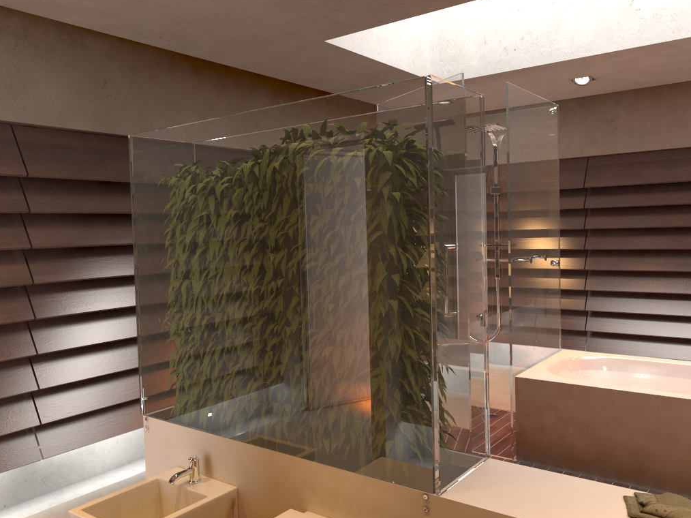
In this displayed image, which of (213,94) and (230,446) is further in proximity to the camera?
(213,94)

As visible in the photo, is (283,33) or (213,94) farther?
(213,94)

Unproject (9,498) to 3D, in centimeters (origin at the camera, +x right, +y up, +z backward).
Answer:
(-182, -130, -328)

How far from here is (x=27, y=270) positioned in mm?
3206

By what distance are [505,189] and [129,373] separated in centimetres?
287

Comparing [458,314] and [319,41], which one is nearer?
[458,314]

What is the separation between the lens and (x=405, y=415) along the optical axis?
1.80 m

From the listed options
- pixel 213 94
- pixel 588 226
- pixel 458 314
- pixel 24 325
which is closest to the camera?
pixel 458 314

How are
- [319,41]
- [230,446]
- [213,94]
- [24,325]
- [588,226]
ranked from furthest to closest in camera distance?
[588,226]
[213,94]
[319,41]
[24,325]
[230,446]

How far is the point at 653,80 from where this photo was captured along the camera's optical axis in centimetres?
479

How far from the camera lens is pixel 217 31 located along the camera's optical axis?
11.0 feet

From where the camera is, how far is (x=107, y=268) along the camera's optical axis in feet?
11.7

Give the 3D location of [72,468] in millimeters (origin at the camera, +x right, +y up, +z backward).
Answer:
(-1608, -1235, -3561)

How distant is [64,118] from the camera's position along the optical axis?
3.40 metres

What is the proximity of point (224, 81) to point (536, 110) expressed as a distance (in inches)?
85.4

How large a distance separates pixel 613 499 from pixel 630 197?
4247 millimetres

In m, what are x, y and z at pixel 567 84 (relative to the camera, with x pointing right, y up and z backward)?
(1.79, 1.40, -4.85)

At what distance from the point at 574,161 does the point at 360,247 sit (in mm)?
4497

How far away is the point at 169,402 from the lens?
2.49m

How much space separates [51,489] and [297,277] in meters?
2.45

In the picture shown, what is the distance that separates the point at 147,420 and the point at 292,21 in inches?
84.1

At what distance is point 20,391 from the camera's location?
10.3 ft

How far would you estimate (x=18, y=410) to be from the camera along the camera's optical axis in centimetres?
318
